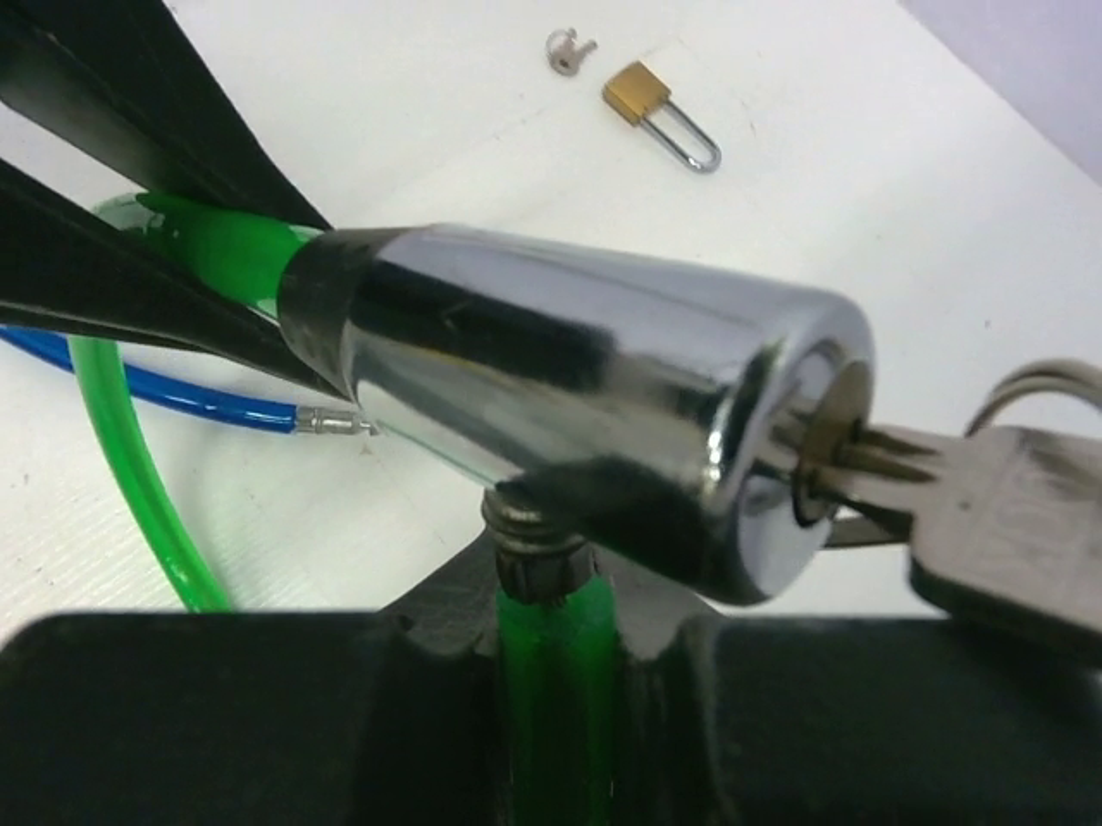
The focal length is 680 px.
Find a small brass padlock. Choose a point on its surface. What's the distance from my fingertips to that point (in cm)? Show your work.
Where the fingertips would meet: at (554, 505), depth ~ 14.9 cm
Small brass padlock: at (632, 93), depth ~ 36.1 cm
Forward = object depth - fingertip depth = 36.1 - 14.9 = 21.2 cm
Right of the fingertips ~ 4.1 cm
Down from the fingertips ~ -19.5 cm
Straight-line distance = sqrt(forward**2 + right**2 + down**2) = sqrt(21.2**2 + 4.1**2 + (-19.5)**2) = 29.1 cm
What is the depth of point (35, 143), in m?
0.300
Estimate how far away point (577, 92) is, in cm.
36.9
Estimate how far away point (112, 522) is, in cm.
25.2
